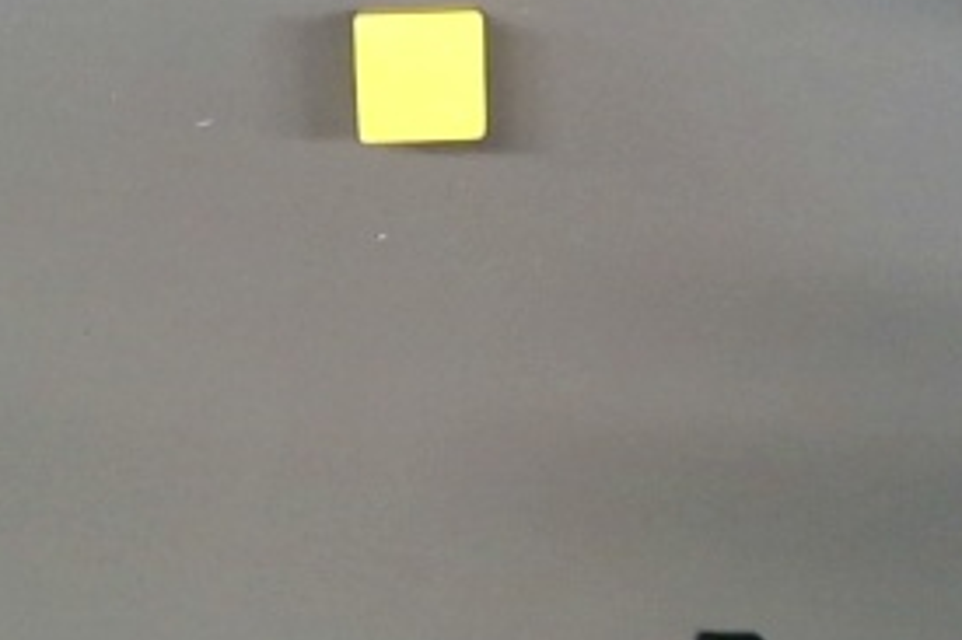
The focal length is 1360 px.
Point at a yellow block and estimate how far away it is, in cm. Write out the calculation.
Location: (425, 64)
Opposite edges: (355, 75), (484, 75)
Size in pixels = 484 - 355 = 129 px
Real size ~ 5.0 cm
Depth = focal length * real size / size in pixels = 1360 * 5.0 / 129 = 52.7 cm
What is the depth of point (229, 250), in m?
0.587
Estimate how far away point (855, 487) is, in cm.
60.1
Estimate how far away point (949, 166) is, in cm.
57.4
